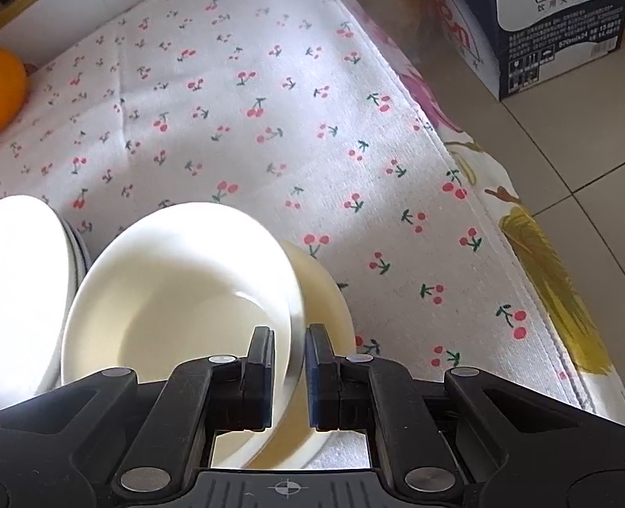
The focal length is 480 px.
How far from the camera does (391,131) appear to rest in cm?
27.3

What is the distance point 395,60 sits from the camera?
31.2 cm

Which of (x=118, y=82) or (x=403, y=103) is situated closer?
(x=403, y=103)

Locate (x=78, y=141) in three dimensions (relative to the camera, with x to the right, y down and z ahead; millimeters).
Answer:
(-199, -94, 372)

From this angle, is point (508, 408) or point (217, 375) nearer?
point (508, 408)

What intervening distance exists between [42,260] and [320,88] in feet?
0.733

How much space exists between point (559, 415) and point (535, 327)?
0.509 ft

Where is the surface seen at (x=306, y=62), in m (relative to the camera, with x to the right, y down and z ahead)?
(-0.004, -0.134, 0.324)

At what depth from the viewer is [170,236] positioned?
0.593 ft

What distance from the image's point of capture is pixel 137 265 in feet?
0.605

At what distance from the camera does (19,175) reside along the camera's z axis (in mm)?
381

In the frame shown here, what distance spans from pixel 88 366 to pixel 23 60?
457 mm

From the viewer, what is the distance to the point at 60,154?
373 mm

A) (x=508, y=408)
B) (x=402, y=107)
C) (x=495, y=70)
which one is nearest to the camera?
(x=508, y=408)

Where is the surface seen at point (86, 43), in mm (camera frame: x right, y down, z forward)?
(-239, -222, 442)

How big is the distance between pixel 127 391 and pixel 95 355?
110mm

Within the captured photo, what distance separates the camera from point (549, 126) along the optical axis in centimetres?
59.4

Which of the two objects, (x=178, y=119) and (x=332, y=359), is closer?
(x=332, y=359)

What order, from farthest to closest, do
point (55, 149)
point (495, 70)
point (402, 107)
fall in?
point (495, 70) > point (55, 149) > point (402, 107)

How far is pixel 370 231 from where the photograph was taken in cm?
25.5

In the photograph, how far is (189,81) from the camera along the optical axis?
1.178 ft

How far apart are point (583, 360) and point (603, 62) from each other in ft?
2.025

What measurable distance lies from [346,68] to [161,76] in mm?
165
